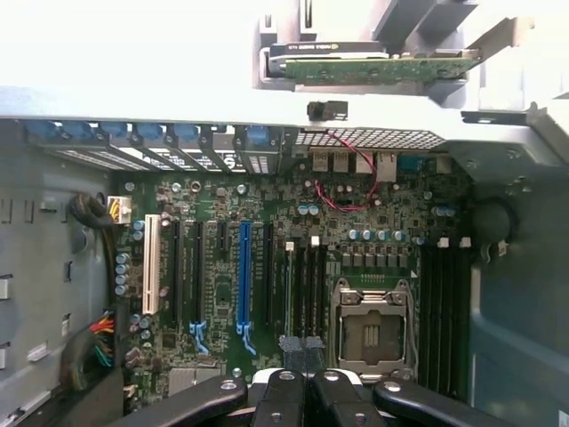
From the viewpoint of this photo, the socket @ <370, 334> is 32.0 cm away.
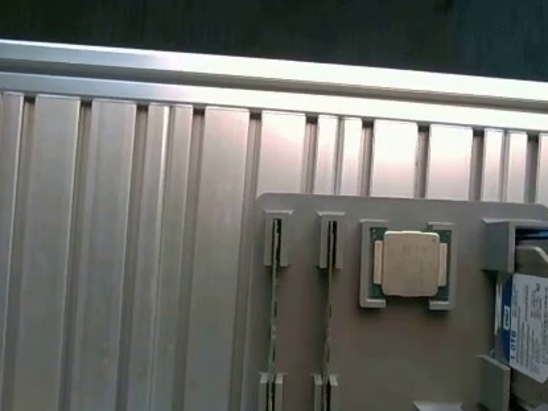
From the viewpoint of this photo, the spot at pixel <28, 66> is 37.8 cm away.
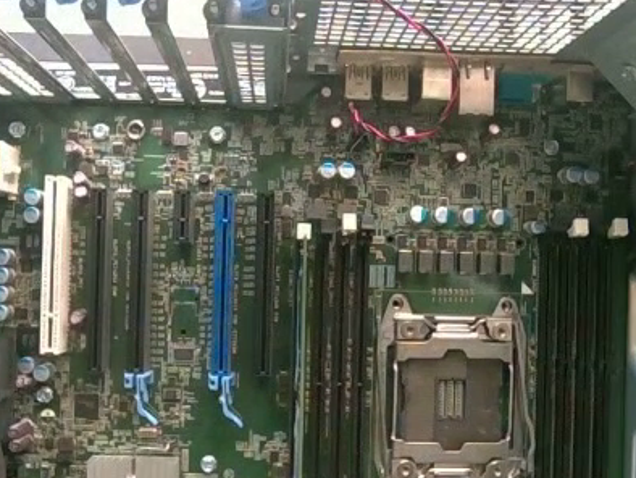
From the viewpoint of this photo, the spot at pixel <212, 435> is 31.6 cm away.
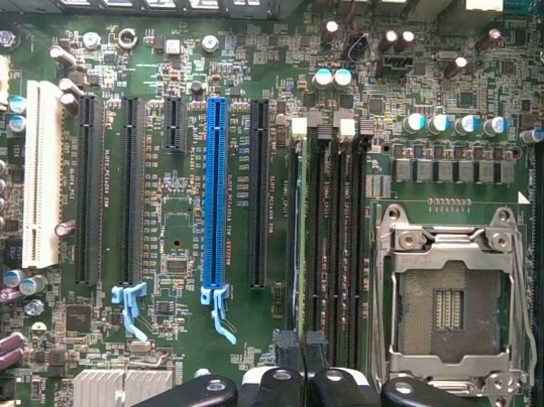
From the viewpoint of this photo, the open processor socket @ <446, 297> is 19.7 cm away.
